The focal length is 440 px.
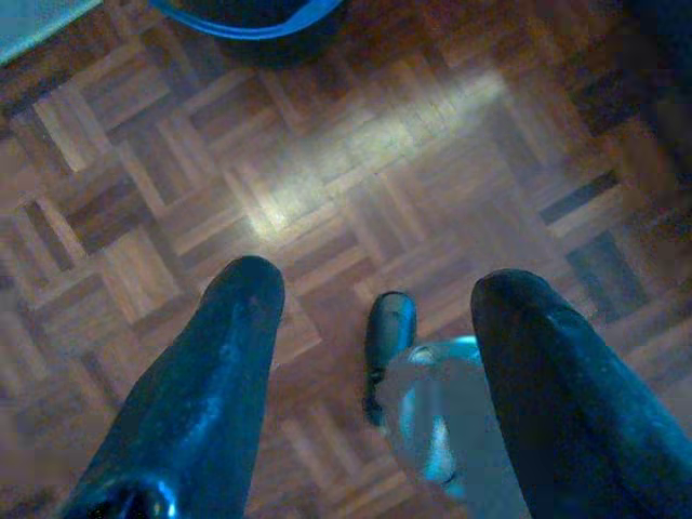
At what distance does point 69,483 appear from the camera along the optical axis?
700 millimetres

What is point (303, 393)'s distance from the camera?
67.7 cm

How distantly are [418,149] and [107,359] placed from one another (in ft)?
1.940

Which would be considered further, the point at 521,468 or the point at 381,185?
the point at 381,185

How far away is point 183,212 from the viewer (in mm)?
685

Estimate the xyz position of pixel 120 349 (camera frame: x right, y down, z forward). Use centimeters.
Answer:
(-36.7, 14.2, 69.3)

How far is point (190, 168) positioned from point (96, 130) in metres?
0.171

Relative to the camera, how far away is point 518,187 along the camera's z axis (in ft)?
2.141

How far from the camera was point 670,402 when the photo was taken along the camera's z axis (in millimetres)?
648

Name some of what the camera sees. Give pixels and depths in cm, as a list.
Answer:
- parquet floor (356, 174): 66.4 cm

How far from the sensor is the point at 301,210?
2.204 ft

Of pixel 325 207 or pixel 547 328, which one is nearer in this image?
pixel 547 328

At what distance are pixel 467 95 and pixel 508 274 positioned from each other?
0.626m

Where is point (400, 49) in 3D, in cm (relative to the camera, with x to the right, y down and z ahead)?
(7.5, -31.9, 65.5)

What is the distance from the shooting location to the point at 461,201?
657 mm

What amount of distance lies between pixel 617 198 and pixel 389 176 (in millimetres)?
339

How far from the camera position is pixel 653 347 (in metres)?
0.646
